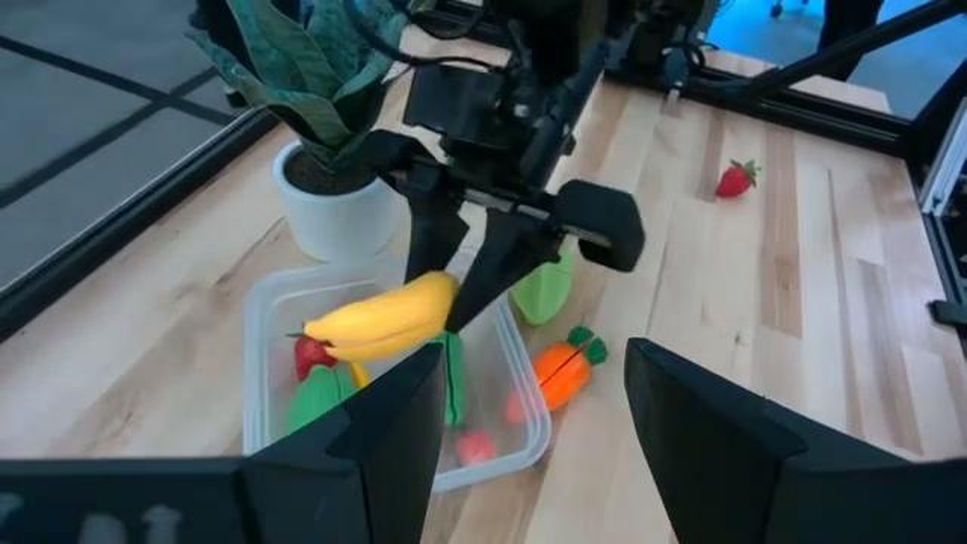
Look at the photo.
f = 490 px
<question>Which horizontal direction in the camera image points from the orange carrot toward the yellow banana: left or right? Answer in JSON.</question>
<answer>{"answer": "left"}</answer>
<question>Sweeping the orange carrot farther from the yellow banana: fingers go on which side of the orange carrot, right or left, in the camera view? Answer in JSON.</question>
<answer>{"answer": "left"}</answer>
